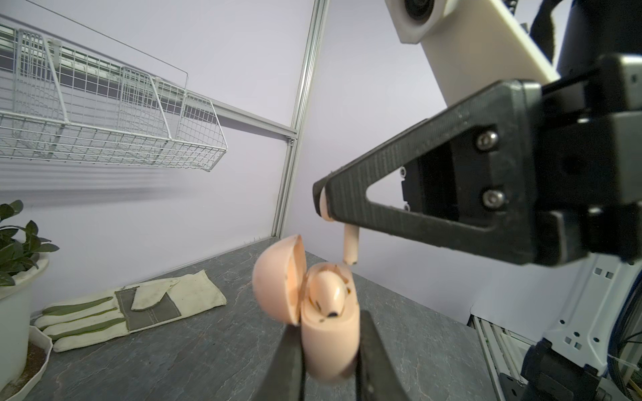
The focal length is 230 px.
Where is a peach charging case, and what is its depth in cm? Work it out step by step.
Position in the image: (282, 280)
Edges: (290, 324), (352, 279)
Size in the image = sqrt((352 - 290)^2 + (324 - 279)^2) = 77 px
Physical size ≈ 2.6 cm
Depth = focal length * physical size / size in the image = 230 * 2.6 / 77 = 7.8 cm
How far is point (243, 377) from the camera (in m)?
0.344
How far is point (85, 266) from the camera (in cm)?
42.1
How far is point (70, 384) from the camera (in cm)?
28.6
